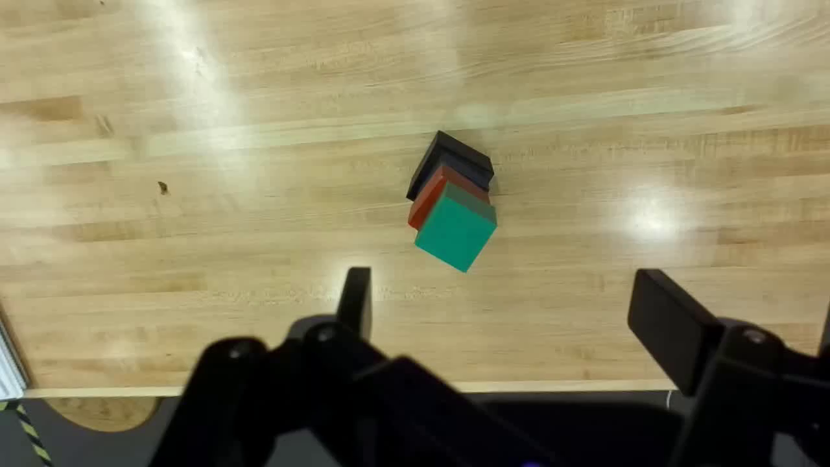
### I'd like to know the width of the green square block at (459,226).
51 millimetres

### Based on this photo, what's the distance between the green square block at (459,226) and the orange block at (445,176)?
47 millimetres

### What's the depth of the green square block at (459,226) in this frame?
380 millimetres

